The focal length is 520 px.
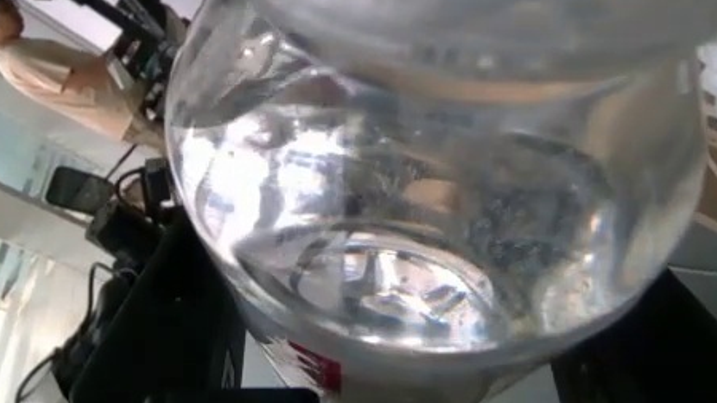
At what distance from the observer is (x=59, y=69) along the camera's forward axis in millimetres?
2118

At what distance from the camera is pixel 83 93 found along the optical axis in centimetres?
218.9

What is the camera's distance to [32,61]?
209.8 cm

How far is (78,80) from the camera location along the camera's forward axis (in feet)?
7.07

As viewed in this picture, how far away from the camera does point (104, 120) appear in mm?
2294
